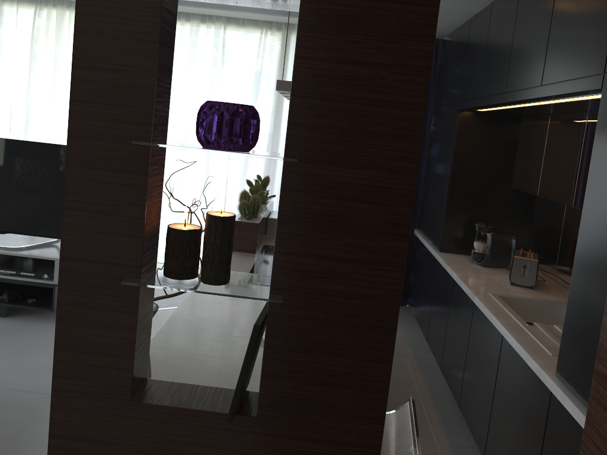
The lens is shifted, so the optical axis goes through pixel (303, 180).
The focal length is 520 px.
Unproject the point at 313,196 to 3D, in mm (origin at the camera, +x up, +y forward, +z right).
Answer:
(-33, 1076, 20)

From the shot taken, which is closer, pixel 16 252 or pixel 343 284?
pixel 343 284

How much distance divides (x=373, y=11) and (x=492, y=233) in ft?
9.86

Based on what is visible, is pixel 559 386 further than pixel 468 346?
No

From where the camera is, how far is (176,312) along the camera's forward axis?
7.39 feet

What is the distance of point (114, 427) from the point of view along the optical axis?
1.14 m

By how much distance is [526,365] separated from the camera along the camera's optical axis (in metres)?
2.29

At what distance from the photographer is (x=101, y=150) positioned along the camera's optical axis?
1.08m

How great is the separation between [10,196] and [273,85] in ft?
8.08

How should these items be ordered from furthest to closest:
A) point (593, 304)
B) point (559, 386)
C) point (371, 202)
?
point (559, 386), point (593, 304), point (371, 202)

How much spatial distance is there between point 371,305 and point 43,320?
3.50 m

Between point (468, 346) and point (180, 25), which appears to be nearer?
point (468, 346)

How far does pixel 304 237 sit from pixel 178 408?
0.47 meters

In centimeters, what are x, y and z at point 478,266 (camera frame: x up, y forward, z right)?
(-61, 374, 125)

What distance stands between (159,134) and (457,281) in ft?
8.84

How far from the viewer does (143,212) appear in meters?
1.09

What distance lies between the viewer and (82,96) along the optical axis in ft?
3.53

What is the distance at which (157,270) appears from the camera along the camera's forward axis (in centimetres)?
118

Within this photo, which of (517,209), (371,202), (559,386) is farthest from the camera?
(517,209)

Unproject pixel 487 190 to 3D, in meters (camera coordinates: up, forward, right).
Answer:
(-0.07, 4.01, 1.41)

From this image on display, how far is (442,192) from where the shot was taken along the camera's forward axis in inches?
164

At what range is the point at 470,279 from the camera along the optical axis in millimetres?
3336

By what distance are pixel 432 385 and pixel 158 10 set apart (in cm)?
318
